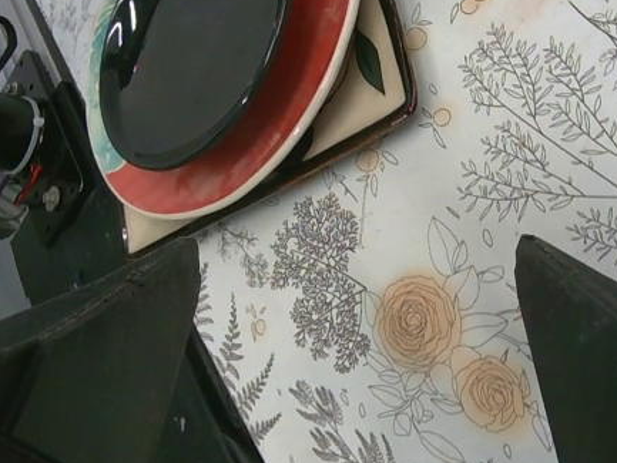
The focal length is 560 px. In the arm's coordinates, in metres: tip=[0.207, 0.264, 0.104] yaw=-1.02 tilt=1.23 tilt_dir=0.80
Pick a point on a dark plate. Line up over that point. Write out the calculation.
Dark plate: at (195, 23)
Where the gripper would land: (491, 279)
Error right in the picture ≈ -0.135 m
Error up in the picture ≈ 0.137 m
Picture right, in the arm's axes = (cos(yaw), sin(yaw)) = (cos(-1.02), sin(-1.02)) = (0.523, -0.852)
Picture up, in the arm's axes = (-sin(yaw), cos(yaw)) = (0.852, 0.523)
Move = error right × picture right + error up × picture up = -0.135 × (0.523, -0.852) + 0.137 × (0.852, 0.523) = (0.046, 0.187) m
Target = tip + move = (0.207, 0.264) + (0.046, 0.187) = (0.253, 0.451) m
Distance to move = √(0.046² + 0.187²) = 0.193 m
Lined up before the move (within 0.02 m)? 0.193 ≥ 0.02, so no
